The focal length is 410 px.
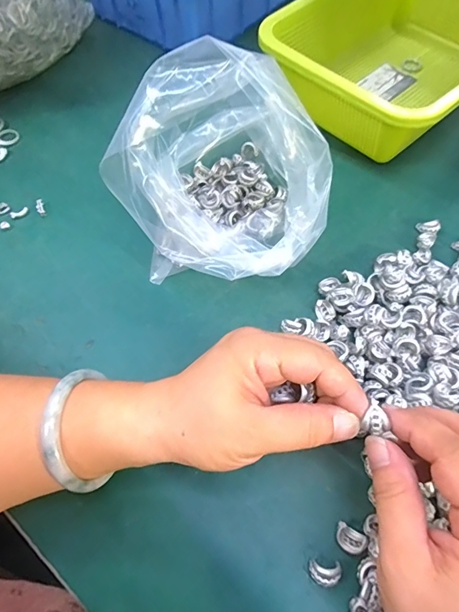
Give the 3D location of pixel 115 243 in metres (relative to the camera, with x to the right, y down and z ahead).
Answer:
(-0.101, -0.055, 0.363)

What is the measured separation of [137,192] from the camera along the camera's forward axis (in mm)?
290

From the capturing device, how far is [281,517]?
257 millimetres

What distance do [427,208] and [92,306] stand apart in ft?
1.013

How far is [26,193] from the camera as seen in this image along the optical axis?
0.389 metres

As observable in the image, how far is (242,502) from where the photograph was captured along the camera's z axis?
0.261 metres

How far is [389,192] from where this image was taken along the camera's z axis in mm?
389

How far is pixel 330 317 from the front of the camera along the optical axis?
31.6 cm

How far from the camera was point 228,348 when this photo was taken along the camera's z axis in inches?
8.16

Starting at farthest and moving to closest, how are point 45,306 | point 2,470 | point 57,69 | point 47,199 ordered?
point 57,69 > point 47,199 > point 45,306 > point 2,470

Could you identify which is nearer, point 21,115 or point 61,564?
point 61,564

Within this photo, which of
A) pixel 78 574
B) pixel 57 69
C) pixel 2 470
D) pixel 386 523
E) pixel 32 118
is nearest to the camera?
pixel 386 523

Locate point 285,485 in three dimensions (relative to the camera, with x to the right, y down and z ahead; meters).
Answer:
(0.036, 0.116, 0.265)

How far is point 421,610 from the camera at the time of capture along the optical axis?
16.5 cm

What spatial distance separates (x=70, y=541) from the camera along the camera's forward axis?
251 millimetres

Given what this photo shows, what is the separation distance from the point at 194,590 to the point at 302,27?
0.497 meters

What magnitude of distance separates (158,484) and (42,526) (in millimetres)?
75

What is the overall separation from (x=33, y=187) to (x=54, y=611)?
1.117 feet

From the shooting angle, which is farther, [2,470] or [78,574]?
[78,574]

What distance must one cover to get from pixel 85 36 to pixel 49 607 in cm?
59.2

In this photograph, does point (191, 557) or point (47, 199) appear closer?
point (191, 557)

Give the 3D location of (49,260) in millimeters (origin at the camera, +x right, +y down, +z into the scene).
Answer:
(-155, -39, 354)

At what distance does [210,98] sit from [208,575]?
30.6cm
